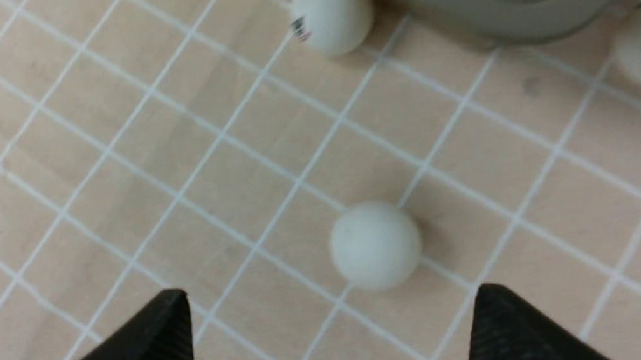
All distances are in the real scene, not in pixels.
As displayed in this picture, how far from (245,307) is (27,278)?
11.4 cm

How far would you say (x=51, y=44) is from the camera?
0.320 m

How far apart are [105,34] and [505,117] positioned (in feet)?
0.715

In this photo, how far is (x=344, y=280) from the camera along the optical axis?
0.901 ft

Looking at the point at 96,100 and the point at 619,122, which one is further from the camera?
the point at 96,100

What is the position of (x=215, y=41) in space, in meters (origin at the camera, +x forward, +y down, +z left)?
(0.310, -0.075, 0.057)

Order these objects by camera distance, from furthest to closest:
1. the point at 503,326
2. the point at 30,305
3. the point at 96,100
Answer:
the point at 96,100, the point at 30,305, the point at 503,326

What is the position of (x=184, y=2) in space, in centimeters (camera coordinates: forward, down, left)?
(31.7, -9.8, 7.5)

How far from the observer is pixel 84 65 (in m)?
0.315

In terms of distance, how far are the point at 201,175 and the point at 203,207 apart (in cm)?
1.7

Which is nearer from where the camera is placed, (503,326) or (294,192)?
(503,326)

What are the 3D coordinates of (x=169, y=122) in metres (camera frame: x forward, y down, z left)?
(0.302, -0.030, 0.079)

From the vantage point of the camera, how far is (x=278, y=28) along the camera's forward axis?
30.7cm

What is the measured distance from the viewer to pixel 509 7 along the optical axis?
0.200 m

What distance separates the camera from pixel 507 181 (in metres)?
0.277

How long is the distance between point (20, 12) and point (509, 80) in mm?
271

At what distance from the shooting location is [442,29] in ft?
0.948

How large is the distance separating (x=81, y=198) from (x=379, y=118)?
0.523ft

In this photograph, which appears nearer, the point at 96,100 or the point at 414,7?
the point at 414,7

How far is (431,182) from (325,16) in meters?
0.094

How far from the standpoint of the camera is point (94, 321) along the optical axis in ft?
0.928

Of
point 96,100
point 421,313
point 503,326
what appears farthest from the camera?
point 96,100

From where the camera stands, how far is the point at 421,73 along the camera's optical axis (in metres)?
0.294
